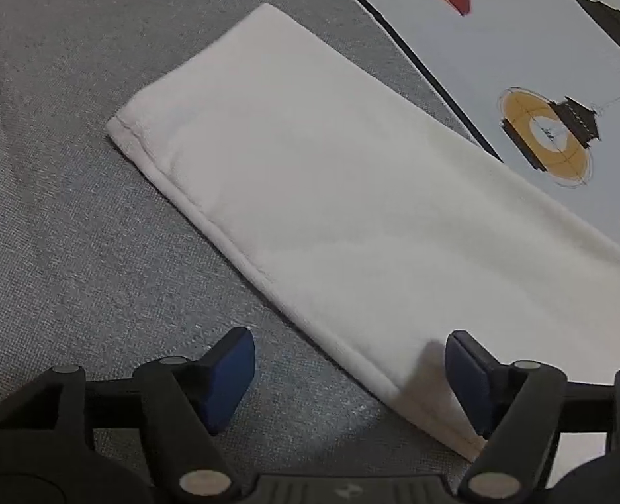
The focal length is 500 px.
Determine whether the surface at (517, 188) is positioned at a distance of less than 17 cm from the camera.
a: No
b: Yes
a: No
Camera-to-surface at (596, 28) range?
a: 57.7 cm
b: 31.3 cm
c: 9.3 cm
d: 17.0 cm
b: 31.3 cm
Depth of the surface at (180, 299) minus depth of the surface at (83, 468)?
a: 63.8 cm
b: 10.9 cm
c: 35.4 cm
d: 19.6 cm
b: 10.9 cm
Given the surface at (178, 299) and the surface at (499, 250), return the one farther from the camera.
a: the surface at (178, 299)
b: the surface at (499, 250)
b: the surface at (499, 250)
